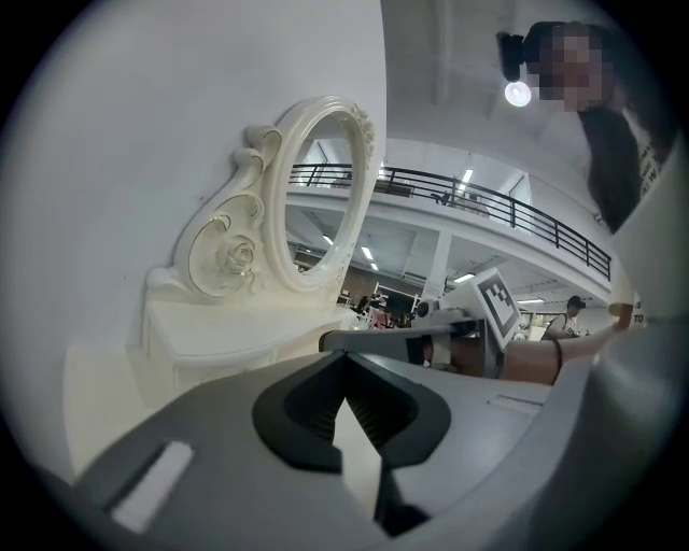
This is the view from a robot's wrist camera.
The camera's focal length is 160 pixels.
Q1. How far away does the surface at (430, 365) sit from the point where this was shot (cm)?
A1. About 11.8 centimeters from the camera.

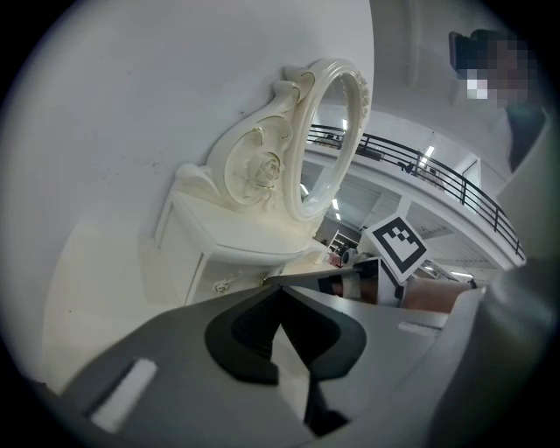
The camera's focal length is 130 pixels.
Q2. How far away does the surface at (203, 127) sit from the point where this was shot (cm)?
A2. About 15.3 centimeters from the camera.

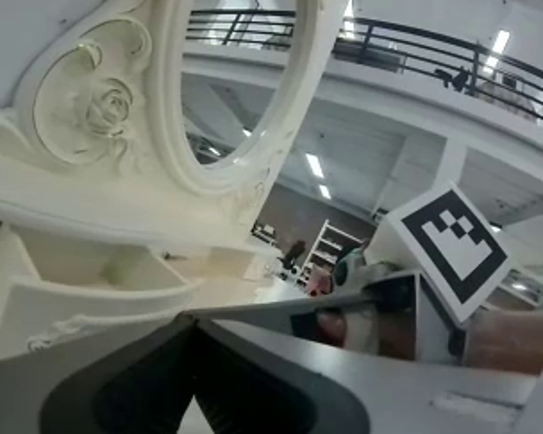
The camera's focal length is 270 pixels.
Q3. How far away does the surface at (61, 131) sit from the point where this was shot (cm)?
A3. About 21.7 centimeters from the camera.

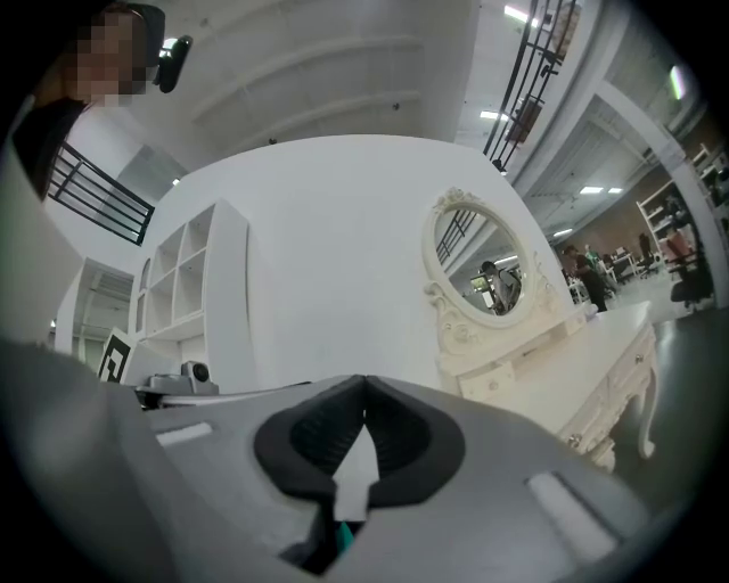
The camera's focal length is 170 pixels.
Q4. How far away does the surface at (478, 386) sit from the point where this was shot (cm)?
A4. About 39.6 centimeters from the camera.

